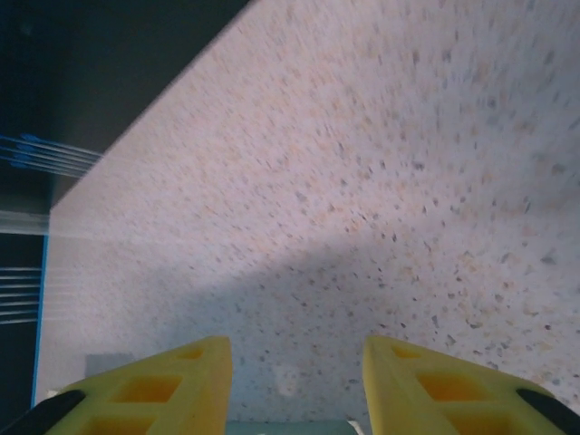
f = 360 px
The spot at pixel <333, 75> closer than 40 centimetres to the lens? Yes.
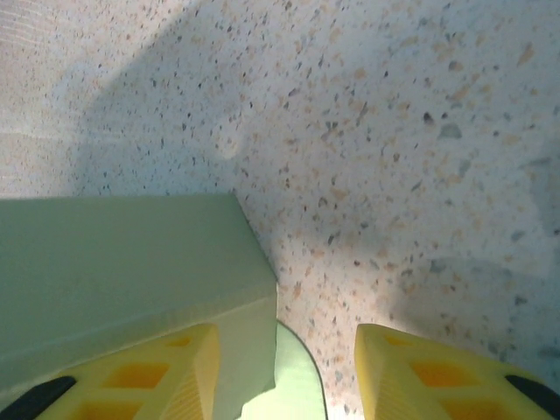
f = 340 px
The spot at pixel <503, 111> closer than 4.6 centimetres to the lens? No.
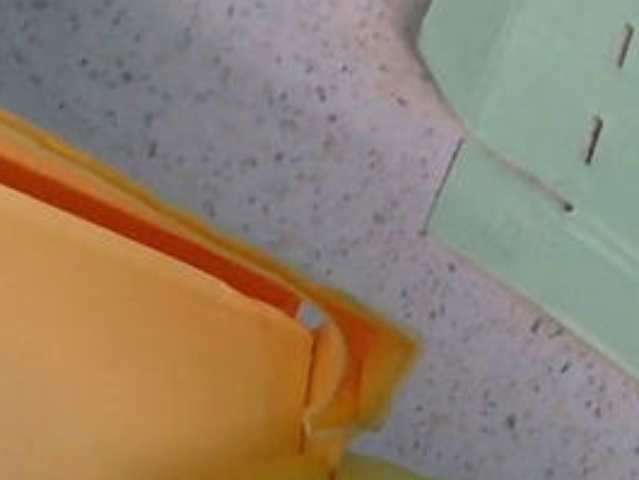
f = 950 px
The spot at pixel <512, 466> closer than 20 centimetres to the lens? No.
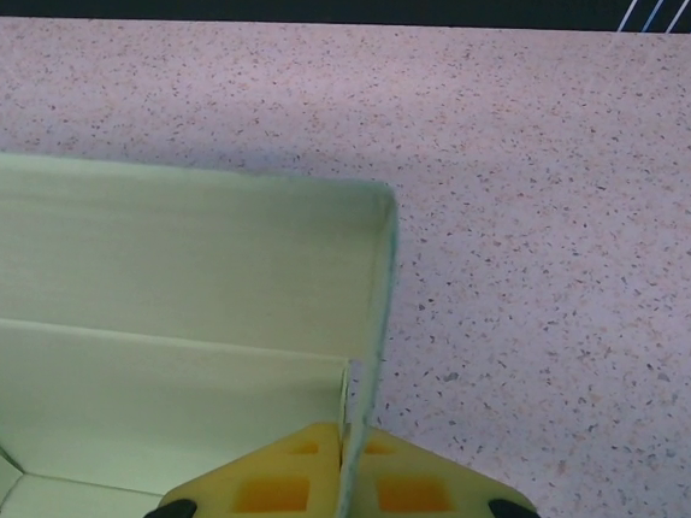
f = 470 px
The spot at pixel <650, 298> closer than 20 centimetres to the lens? No.
